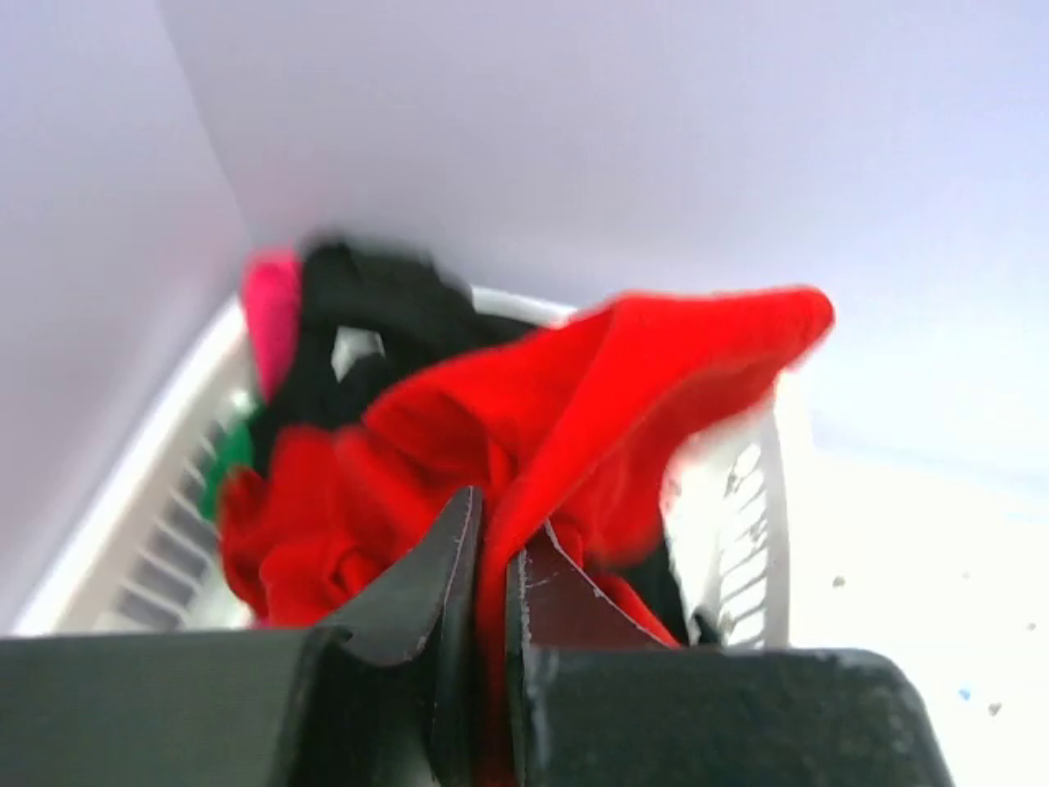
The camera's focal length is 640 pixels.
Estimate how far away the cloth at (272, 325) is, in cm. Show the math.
True span ≈ 3.6 cm
Endpoints: (246, 325), (297, 325)
Span in the image = 297 − 246 = 51 px
Distance from the camera = focal length × true span ÷ span in the image = 640 × 3.6 ÷ 51 = 45.2 cm
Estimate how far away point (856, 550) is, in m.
0.560
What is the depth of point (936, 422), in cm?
51.3
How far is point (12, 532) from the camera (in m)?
0.327
